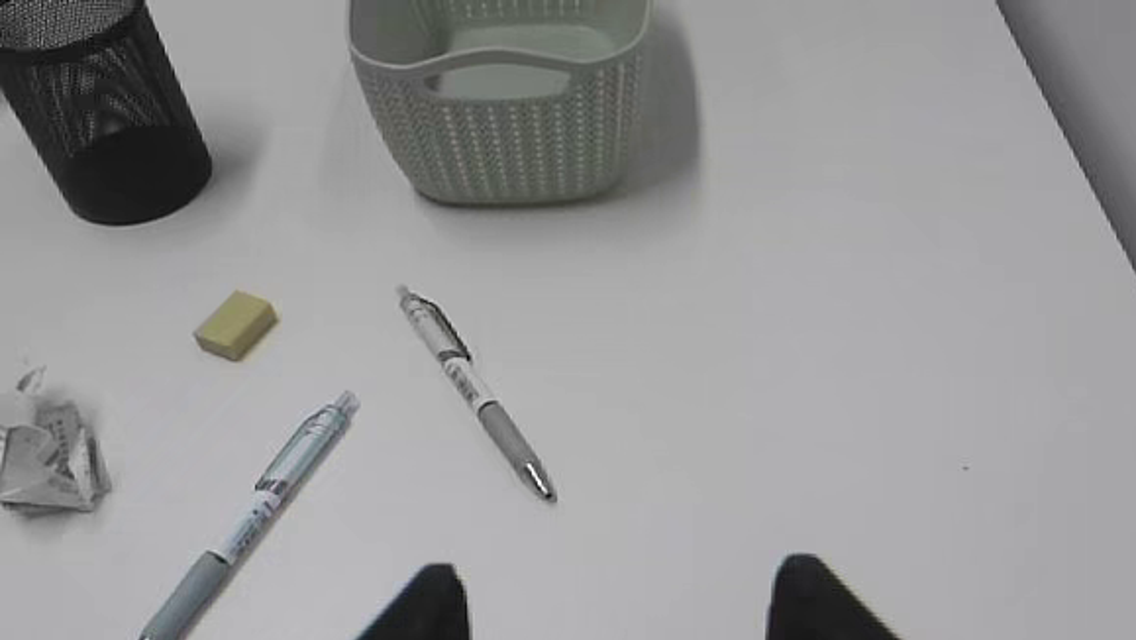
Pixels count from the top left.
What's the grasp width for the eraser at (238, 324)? The width of the eraser at (238, 324) is 33mm.
